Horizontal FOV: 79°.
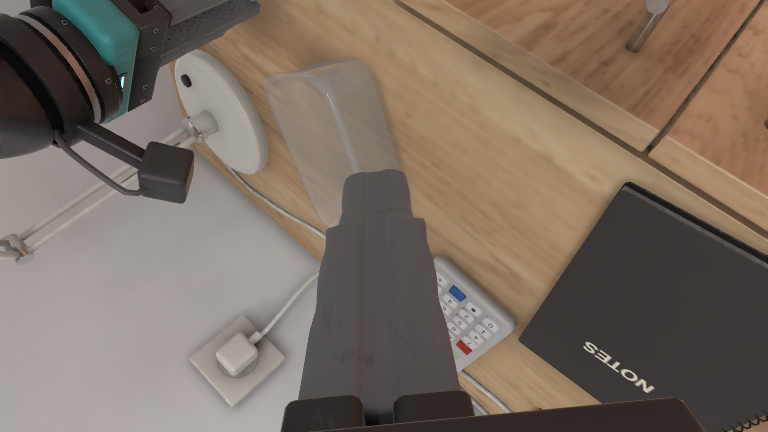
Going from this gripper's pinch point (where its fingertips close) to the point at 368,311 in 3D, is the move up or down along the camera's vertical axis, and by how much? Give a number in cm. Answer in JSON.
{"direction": "down", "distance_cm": 2.8}

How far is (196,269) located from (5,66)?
47.4cm

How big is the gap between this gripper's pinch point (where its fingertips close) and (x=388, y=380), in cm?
9.4

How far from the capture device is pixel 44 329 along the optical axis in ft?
1.903

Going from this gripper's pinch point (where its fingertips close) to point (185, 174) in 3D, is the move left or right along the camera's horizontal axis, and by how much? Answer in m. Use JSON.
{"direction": "left", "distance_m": 0.103}

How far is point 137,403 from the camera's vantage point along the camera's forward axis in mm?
549

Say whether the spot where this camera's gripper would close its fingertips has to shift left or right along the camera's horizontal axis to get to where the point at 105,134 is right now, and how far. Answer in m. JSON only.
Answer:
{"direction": "left", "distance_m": 0.143}

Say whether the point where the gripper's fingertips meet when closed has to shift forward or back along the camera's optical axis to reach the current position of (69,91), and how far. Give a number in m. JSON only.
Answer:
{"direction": "forward", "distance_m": 0.062}

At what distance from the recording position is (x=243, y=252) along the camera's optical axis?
0.683 meters

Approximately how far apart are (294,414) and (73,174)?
2.606ft

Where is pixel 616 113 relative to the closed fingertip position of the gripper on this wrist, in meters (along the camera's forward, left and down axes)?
(0.103, -0.137, -0.051)

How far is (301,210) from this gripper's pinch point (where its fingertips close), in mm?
475

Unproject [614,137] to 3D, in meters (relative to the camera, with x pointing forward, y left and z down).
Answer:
(0.283, -0.139, -0.047)

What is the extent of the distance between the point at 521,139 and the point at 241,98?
0.352m

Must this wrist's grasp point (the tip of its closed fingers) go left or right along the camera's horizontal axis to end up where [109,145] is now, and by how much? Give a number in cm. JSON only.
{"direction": "left", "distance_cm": 14.1}

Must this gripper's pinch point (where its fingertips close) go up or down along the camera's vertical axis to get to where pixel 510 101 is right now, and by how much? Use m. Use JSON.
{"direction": "up", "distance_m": 0.068}

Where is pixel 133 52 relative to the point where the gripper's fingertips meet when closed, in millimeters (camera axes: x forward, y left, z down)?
(88, 134, -81)

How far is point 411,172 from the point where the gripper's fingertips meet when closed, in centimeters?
26.1

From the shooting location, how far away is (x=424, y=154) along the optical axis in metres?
0.400

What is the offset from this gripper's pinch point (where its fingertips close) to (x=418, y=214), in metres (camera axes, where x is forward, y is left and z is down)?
(0.287, -0.036, 0.007)
